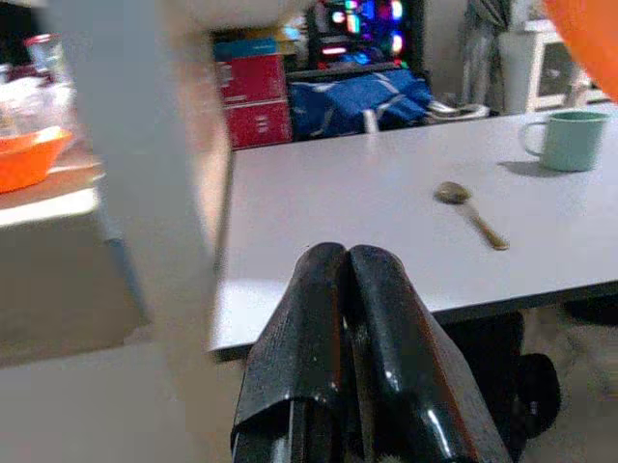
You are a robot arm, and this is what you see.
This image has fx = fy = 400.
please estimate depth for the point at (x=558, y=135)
Depth: 0.590 m.

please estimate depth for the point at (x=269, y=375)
Depth: 0.061 m.

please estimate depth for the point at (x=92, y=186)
Depth: 0.359 m.

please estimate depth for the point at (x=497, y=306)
Depth: 0.334 m.

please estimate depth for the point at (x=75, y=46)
Depth: 0.303 m.

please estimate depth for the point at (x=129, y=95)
Depth: 0.324 m.

